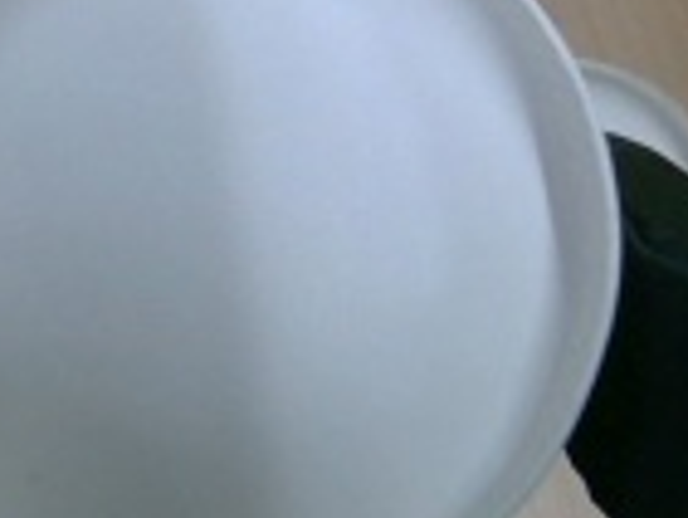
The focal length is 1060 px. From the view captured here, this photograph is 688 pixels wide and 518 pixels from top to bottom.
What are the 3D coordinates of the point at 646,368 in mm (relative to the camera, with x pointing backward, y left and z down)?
(-86, -22, 8)

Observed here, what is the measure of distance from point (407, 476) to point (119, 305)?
24 millimetres

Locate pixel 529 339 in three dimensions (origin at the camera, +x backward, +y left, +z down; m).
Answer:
(-0.084, -0.013, 0.006)

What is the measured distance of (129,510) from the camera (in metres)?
0.078

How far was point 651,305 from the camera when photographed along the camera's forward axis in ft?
0.278

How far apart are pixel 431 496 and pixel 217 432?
16 millimetres

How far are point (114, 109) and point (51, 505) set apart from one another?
0.098 ft

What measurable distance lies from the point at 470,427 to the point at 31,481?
0.032 meters

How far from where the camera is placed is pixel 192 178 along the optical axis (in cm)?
8.0

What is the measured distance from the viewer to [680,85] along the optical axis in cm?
38.3

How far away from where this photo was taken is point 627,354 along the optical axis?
89mm

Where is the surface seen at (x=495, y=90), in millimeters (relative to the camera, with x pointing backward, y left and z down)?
(-84, -11, -13)

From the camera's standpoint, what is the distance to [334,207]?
82 mm

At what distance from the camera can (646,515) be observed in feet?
0.288

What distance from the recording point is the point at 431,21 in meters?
0.082

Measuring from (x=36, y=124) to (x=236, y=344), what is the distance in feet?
0.074

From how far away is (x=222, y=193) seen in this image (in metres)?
0.081
